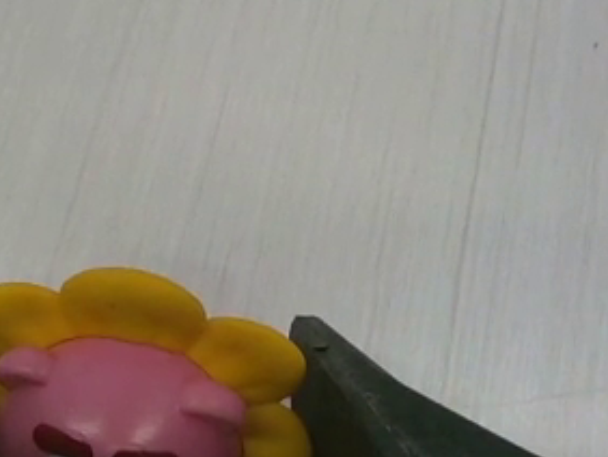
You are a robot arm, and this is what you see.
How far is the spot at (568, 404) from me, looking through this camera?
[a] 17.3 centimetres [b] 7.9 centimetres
a
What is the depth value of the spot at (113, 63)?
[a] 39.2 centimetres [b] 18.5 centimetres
b
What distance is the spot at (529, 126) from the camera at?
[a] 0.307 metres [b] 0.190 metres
b
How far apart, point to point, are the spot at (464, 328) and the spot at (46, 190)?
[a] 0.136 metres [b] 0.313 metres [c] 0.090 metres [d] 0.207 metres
c
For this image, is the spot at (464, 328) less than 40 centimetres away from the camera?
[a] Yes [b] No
a
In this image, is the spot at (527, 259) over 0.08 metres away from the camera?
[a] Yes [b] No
a
